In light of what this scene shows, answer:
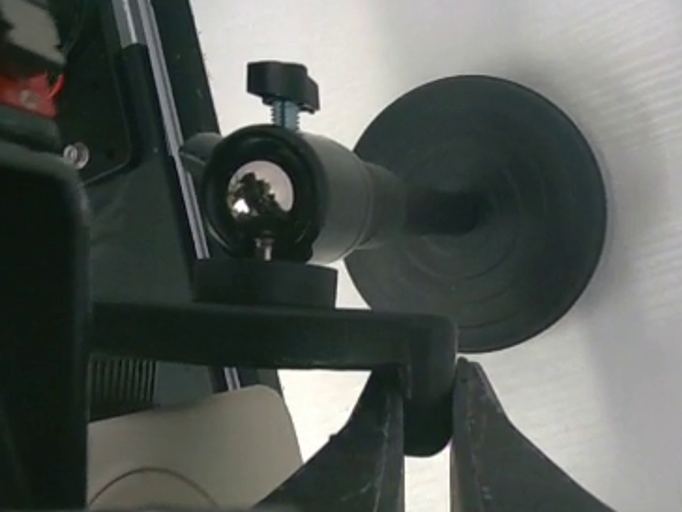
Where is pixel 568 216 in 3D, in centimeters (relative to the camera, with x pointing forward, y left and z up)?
(28.7, -9.2, 1.6)

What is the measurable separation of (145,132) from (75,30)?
0.218 feet

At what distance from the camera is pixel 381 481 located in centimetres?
8.7

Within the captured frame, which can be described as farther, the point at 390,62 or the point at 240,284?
the point at 390,62

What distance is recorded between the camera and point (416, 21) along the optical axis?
1.117ft

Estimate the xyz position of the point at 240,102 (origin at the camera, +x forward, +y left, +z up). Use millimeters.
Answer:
(388, 50, 78)

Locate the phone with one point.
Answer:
(190, 445)

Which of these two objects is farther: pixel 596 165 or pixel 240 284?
pixel 596 165

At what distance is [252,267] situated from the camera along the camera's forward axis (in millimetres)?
137

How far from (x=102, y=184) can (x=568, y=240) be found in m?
0.262

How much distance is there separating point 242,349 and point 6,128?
0.185 ft

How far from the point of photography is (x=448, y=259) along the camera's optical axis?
0.974 ft

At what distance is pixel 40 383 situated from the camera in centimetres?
9.2

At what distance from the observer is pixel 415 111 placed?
12.18 inches

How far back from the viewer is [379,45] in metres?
0.350

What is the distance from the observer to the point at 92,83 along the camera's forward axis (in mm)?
418

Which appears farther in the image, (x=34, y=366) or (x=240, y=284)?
(x=240, y=284)

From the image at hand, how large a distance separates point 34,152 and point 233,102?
0.307 meters
